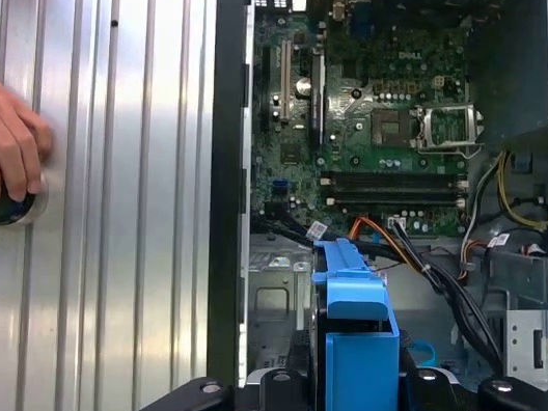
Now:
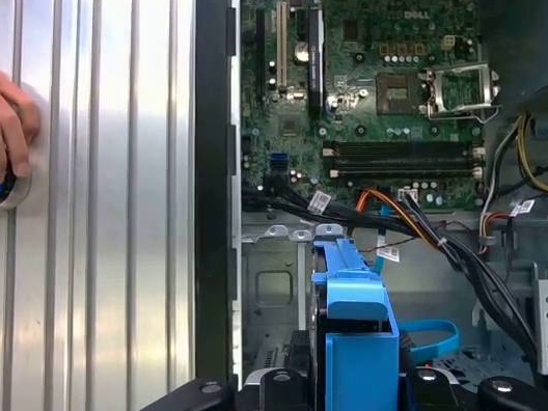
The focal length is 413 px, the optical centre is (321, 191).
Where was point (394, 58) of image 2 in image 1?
[388, 95]
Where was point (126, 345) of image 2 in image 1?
[132, 352]
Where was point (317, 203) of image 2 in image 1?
[314, 232]
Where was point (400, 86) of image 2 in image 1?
[392, 121]
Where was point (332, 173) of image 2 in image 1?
[329, 201]
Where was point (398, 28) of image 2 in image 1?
[392, 68]
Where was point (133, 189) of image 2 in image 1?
[143, 208]
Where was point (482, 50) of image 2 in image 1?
[469, 89]
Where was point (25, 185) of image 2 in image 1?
[42, 202]
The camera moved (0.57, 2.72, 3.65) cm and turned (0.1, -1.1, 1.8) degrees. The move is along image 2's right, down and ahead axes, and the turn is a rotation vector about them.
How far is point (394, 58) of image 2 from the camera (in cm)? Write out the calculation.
Same point in image 1: (388, 95)
Lens distortion: small
With the camera's turn undone = (388, 95) rotated by (-0.1, 1.1, -1.8) degrees = (393, 93)
Disparity in y = 93 − 58 = 35 px
Pixels from centre = 93 − 191 = -98 px
Depth = (focal length × move down − pixels from centre × move ahead) ÷ disparity = (413 × 2.72 − (-98) × 3.65) ÷ 35 = (1123.36 − (-357.7)) ÷ 35 = 1481.06 ÷ 35 = 42.3 cm
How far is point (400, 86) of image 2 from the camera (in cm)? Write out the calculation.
Same point in image 1: (392, 121)
Lens distortion: small
With the camera's turn undone = (392, 121) rotated by (-0.1, 1.1, -1.8) degrees = (398, 119)
Disparity in y = 119 − 86 = 33 px
Pixels from centre = 119 − 191 = -72 px
Depth = (focal length × move down − pixels from centre × move ahead) ÷ disparity = (413 × 2.72 − (-72) × 3.65) ÷ 33 = (1123.36 − (-262.8)) ÷ 33 = 1386.16 ÷ 33 = 42.0 cm
